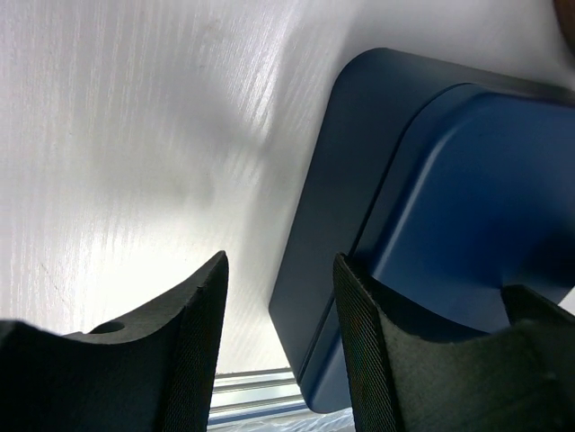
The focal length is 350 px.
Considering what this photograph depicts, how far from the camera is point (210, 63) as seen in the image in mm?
132

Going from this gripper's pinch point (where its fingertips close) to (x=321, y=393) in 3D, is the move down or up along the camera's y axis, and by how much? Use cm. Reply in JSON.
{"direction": "down", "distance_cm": 7.4}

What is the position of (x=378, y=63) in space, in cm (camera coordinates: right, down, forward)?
(3.6, -6.2, 14.0)

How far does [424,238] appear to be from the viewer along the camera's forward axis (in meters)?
0.137

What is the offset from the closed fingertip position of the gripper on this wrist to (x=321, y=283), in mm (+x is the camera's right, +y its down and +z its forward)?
(19, 13, 21)

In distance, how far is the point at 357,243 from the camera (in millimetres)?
144

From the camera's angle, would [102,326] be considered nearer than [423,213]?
Yes

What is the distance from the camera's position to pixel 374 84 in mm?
135

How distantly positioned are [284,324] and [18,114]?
160 millimetres

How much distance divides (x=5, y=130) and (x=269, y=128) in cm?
9.6

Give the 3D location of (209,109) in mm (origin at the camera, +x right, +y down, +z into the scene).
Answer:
(-32, -44, 142)

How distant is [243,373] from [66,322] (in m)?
0.139

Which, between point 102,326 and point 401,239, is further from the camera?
point 401,239

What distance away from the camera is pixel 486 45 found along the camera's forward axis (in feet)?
0.561

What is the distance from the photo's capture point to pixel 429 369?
2.07 inches

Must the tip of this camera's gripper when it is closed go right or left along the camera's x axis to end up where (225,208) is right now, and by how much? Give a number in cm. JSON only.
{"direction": "left", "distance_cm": 2.8}

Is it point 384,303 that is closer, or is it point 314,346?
point 384,303

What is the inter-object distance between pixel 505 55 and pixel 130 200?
0.197m

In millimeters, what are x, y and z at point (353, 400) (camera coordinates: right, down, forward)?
(20, 55, 106)

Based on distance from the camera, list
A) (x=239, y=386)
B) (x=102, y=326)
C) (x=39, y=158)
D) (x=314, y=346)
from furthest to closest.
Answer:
(x=239, y=386)
(x=314, y=346)
(x=39, y=158)
(x=102, y=326)

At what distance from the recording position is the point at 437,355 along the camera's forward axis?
49 mm

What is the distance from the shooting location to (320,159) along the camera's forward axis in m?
0.167

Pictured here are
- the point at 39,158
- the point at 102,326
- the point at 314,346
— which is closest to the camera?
the point at 102,326

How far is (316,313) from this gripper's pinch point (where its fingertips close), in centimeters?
4.3

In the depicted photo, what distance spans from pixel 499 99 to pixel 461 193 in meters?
0.034

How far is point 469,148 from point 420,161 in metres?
0.019

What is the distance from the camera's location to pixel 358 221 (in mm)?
142
